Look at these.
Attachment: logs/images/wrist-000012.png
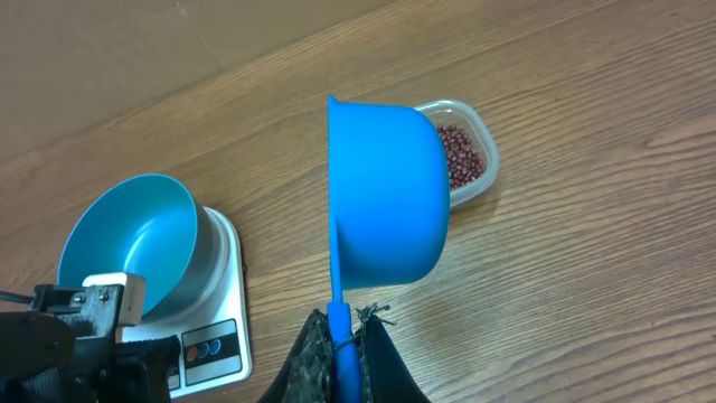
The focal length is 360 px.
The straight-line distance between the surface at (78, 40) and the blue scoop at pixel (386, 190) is 62 cm.
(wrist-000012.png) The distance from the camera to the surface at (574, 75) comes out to 45 cm.
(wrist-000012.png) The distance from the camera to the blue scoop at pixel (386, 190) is 11 cm.
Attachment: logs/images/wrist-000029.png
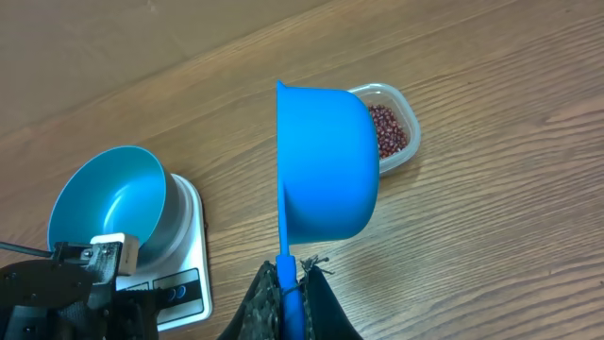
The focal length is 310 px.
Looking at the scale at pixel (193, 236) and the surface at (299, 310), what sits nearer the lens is the surface at (299, 310).
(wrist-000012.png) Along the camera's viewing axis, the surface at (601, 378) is 31 cm out.
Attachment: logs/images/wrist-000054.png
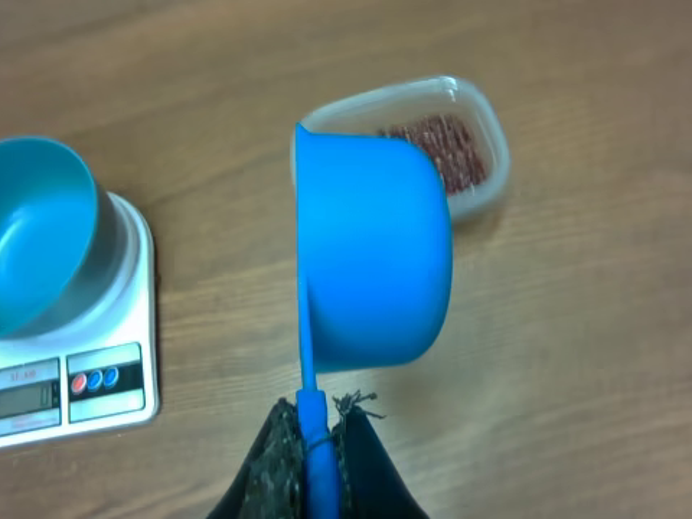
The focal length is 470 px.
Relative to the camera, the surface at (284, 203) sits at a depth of 43 cm.
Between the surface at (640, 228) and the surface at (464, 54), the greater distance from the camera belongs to the surface at (464, 54).
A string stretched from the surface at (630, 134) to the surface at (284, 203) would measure 31 cm.
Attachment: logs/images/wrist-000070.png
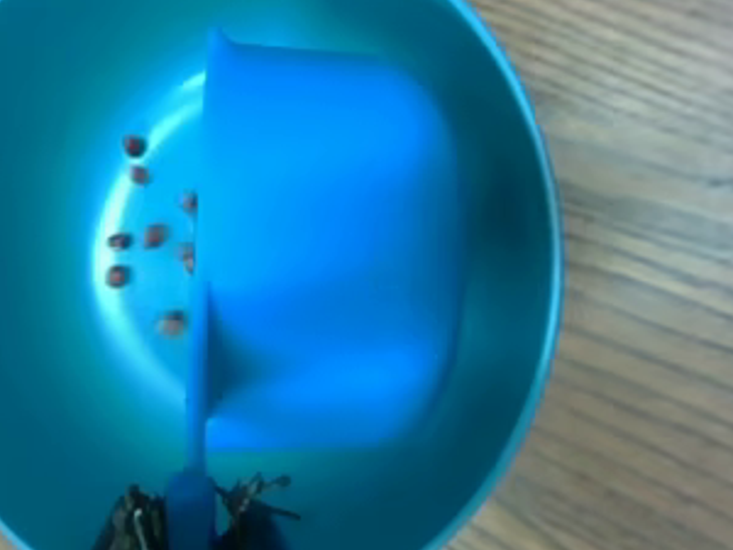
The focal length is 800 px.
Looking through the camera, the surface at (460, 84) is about 18 cm away.
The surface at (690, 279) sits 25 cm from the camera.
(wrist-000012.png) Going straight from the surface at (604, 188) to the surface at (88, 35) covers 70 cm.
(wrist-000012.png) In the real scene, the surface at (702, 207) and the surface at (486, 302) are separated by 23 cm, point to point.
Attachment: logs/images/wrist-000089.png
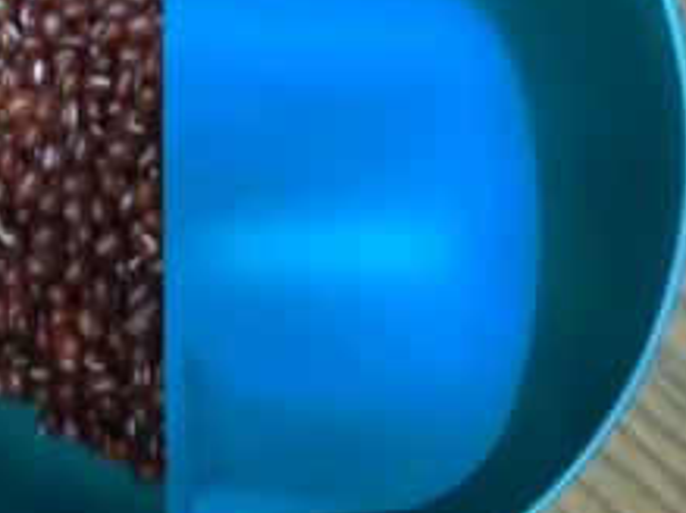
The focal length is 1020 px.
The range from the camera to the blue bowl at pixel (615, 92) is 20 cm.
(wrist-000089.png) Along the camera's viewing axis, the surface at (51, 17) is 22 cm out.
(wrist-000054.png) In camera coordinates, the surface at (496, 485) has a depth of 33 cm.
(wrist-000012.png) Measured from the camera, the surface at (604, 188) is 38 cm away.
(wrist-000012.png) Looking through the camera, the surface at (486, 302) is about 36 cm away.
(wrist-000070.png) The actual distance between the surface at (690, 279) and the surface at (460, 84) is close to 11 cm.
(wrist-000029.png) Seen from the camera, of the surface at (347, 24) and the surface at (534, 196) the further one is the surface at (347, 24).
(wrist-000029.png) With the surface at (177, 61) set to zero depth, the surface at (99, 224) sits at -19 cm.
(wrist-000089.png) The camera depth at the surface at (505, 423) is 19 cm.
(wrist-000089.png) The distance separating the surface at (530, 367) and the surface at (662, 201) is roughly 4 cm.
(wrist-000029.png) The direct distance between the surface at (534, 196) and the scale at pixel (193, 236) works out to 43 cm.
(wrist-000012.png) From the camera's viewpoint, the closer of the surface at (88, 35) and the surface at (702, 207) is the surface at (702, 207).
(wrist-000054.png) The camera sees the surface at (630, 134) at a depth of 42 cm.
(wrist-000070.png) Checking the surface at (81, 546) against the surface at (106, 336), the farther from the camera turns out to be the surface at (106, 336).
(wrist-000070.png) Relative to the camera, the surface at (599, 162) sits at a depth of 26 cm.
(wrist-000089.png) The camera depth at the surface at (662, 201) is 18 cm.
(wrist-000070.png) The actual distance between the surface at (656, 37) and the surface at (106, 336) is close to 19 cm.
